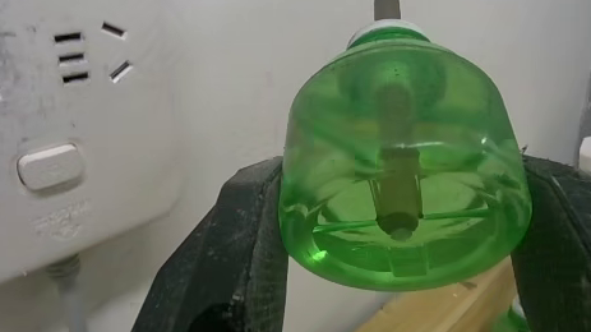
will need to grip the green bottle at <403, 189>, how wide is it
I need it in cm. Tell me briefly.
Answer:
Roughly 4.6 cm.
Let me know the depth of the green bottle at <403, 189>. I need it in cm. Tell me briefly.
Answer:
Roughly 7.7 cm from the viewpoint.
